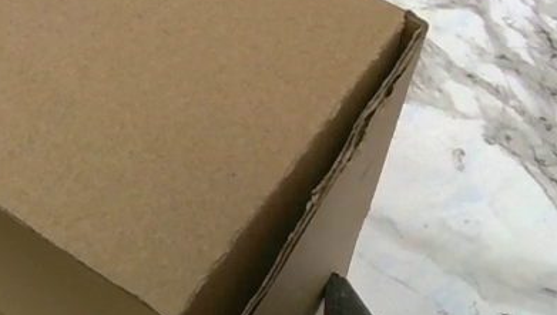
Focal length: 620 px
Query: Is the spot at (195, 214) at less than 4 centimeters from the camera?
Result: Nope.
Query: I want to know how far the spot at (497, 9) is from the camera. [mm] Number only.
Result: 337
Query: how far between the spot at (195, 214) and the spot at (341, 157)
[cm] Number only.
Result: 2.7
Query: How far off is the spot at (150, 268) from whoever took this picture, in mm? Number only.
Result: 78
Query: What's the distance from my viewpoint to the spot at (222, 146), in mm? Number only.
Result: 88
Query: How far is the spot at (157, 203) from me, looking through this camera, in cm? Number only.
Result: 8.3
